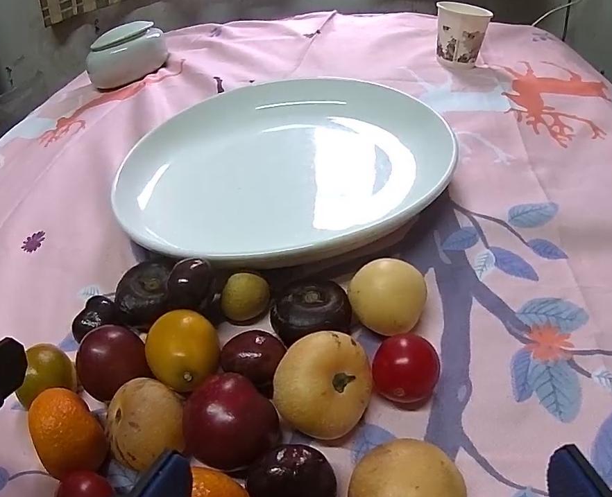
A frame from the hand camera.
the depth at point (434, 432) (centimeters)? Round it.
17 cm.
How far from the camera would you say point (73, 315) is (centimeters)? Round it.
25 cm.
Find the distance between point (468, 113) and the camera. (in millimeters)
386 mm.
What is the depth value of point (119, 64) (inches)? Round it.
23 in.
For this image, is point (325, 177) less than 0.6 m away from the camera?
Yes.
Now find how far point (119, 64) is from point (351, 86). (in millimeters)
413 mm.
